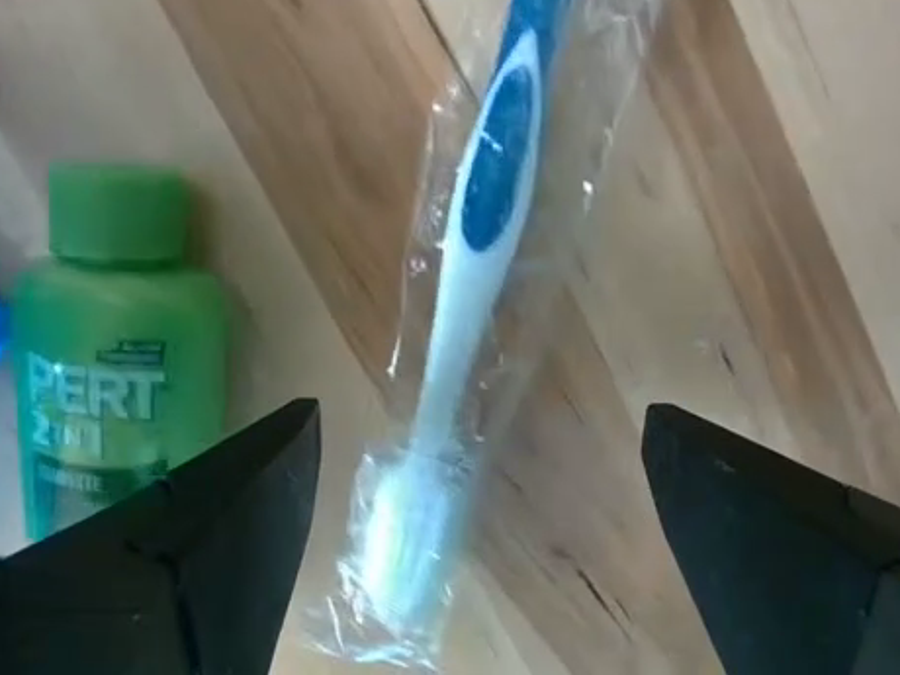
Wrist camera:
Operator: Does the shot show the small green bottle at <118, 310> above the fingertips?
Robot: Yes.
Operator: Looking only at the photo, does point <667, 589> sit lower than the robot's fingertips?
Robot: Yes.
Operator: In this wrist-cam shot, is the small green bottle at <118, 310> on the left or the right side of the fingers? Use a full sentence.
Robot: Aligning the TCP with the small green bottle at <118, 310> requires a shift to the left.
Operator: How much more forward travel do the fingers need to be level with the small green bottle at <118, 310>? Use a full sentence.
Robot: The forward distance from the fingertips along the gripper's pointing direction to the small green bottle at <118, 310> is 0.5 cm.
